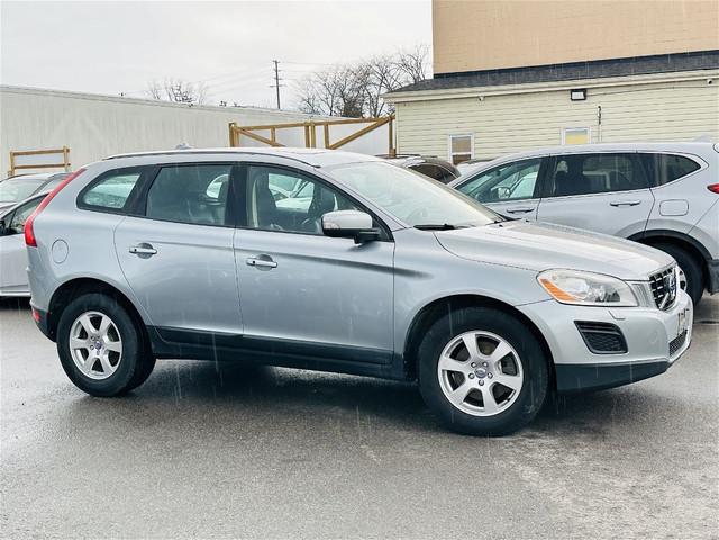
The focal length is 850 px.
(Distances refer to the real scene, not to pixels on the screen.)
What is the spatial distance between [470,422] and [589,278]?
1074mm

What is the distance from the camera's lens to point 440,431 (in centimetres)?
513

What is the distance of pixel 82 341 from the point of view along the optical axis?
6066 millimetres

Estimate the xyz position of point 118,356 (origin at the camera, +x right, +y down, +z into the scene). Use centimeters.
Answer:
(-171, 61, 602)

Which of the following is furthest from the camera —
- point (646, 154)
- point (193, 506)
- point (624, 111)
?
point (624, 111)

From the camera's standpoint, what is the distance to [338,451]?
4816 mm

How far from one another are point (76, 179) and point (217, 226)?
1.36 metres

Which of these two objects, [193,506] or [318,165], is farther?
[318,165]

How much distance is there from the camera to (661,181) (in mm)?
8125

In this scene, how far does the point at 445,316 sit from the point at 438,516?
1408mm

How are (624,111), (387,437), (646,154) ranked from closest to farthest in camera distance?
(387,437), (646,154), (624,111)

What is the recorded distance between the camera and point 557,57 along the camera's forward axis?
24.8 meters

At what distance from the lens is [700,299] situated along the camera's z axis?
28.7 ft

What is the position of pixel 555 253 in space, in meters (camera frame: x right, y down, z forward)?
(1.13, -0.09, 4.90)

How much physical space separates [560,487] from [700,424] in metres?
1.42

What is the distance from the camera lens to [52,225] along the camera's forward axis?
20.1ft

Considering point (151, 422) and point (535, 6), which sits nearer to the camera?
point (151, 422)

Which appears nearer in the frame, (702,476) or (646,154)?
(702,476)

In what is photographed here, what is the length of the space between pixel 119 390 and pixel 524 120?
705 inches

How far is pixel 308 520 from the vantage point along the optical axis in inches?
152

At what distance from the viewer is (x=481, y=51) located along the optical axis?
25312 millimetres

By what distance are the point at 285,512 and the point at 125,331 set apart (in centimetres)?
242

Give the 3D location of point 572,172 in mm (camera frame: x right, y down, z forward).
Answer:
(2129, -972, 8500)
